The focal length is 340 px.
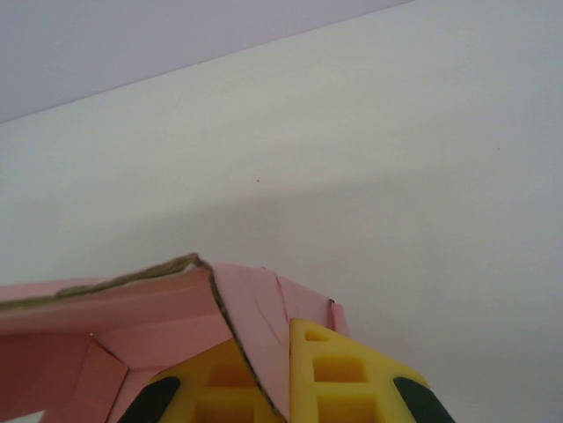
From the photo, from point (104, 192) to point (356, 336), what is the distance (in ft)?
0.940

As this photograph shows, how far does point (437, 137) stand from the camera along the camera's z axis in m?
0.254

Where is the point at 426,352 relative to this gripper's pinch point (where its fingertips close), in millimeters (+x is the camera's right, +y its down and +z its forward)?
(73, 38, 84)

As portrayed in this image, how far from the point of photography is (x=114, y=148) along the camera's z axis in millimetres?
390

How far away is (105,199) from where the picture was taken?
342 millimetres

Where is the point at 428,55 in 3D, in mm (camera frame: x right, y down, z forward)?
(132, -140, 309)

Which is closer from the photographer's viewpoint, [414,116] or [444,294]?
[444,294]

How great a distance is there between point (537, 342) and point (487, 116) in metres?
0.160

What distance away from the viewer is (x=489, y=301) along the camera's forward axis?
0.182m

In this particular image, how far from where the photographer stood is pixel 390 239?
221 mm

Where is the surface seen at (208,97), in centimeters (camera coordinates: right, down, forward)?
(-8.5, -12.8, 38.7)

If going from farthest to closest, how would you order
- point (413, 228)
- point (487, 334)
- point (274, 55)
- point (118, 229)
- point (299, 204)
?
point (274, 55)
point (118, 229)
point (299, 204)
point (413, 228)
point (487, 334)

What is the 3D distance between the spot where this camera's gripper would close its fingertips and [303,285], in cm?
12.8

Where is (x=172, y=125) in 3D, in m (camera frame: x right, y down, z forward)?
(-0.122, -0.094, 0.377)

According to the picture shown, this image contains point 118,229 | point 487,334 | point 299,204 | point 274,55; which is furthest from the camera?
point 274,55

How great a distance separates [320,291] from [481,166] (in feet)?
0.449

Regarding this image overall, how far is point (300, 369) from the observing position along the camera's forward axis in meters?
0.068

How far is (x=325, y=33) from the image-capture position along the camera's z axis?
1.262 feet

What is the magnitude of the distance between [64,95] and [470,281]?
1.749ft

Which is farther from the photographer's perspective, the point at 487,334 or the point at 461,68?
the point at 461,68

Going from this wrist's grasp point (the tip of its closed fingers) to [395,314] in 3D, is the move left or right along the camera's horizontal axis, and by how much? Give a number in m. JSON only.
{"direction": "right", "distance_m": 0.062}

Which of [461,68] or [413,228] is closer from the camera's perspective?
[413,228]

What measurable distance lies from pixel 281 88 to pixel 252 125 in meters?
0.055

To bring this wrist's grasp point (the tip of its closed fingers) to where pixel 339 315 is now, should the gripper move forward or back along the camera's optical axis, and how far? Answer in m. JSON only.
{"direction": "forward", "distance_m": 0.106}

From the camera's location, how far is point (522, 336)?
0.169 meters

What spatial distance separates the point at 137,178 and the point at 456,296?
0.979 feet

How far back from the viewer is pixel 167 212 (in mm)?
302
